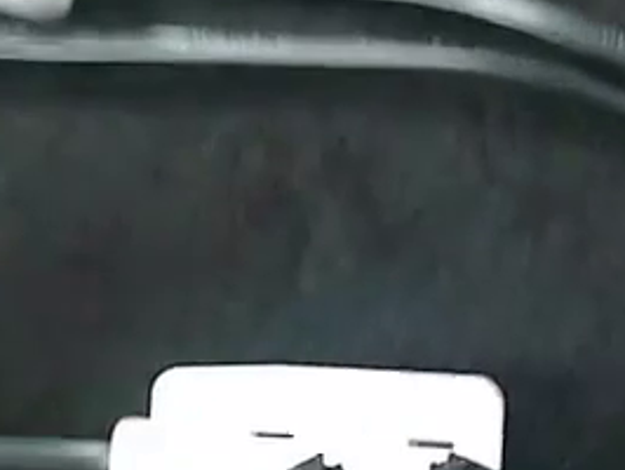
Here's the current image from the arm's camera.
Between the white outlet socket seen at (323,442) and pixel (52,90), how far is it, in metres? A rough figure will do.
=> 0.07 metres.
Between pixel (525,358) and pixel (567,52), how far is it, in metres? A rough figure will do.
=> 0.05 metres.
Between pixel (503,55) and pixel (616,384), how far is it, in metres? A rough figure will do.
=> 0.05 metres.
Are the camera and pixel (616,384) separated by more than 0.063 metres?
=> Yes.
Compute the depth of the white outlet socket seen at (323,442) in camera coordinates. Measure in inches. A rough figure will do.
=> 6 inches.
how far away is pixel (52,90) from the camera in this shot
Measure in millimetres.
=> 174 millimetres.
